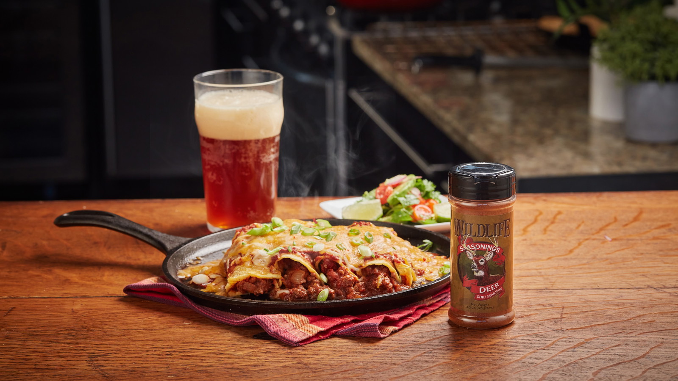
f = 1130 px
Jaw opening for the seasoning shaker bottle (centimeters)?
Answer:
~4.7 cm.
Jaw opening for the pint glass of beer (centimeters)?
Answer:
~7.7 cm.
Compute the real length of the pint glass of beer. [centimeters]
Answer:
~15.3 cm.
What is the length of the seasoning shaker bottle at its widest or tallest, whichever is longer (centimeters)?
Answer:
~12.7 cm.
Which of the white plate and the seasoning shaker bottle is the camera farther from?
Answer:
The white plate.
